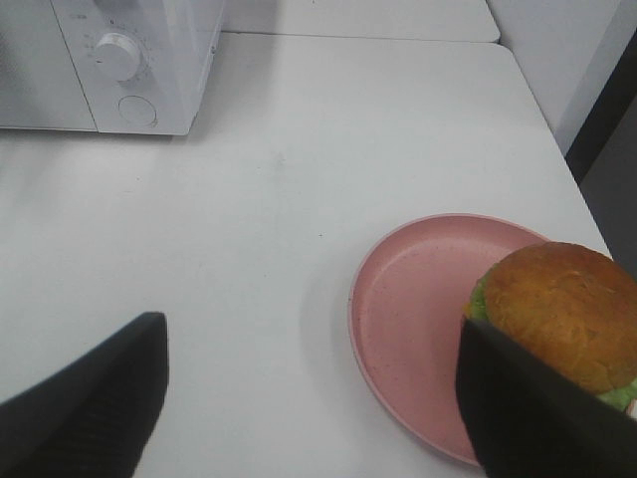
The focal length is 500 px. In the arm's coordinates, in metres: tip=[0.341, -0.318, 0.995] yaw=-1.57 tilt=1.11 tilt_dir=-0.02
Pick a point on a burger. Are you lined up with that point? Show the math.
Burger: pixel (562, 304)
Spot straight below the gripper: below the image
Error right in the image ≈ 0.156 m
Error up in the image ≈ 0.107 m
Image right, in the arm's axes = (cos(yaw), sin(yaw)) = (cos(-1.57), sin(-1.57)) = (0.001, -1.000)
Image up, in the arm's axes = (-sin(yaw), cos(yaw)) = (1.000, 0.001)
Move = error right × image right + error up × image up = 0.156 × (0.001, -1.000) + 0.107 × (1.000, 0.001) = (0.107, -0.156) m
Target = tip + move = (0.341, -0.318) + (0.107, -0.156) = (0.448, -0.474) m
Length of the move = √(0.107² + (-0.156)²) = 0.189 m
Lined up (within 0.02 m)? 0.189 ≥ 0.02, so no
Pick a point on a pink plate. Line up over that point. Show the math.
Pink plate: pixel (418, 300)
Spot straight below the gripper: below the image
Error right in the image ≈ 0.098 m
Error up in the image ≈ 0.168 m
Image right, in the arm's axes = (cos(yaw), sin(yaw)) = (cos(-1.57), sin(-1.57)) = (0.001, -1.000)
Image up, in the arm's axes = (-sin(yaw), cos(yaw)) = (1.000, 0.001)
Move = error right × image right + error up × image up = 0.098 × (0.001, -1.000) + 0.168 × (1.000, 0.001) = (0.168, -0.098) m
Target = tip + move = (0.341, -0.318) + (0.168, -0.098) = (0.509, -0.416) m
Length of the move = √(0.168² + (-0.098)²) = 0.194 m
Lined up before moving (within 0.02 m)? 0.194 ≥ 0.02, so no
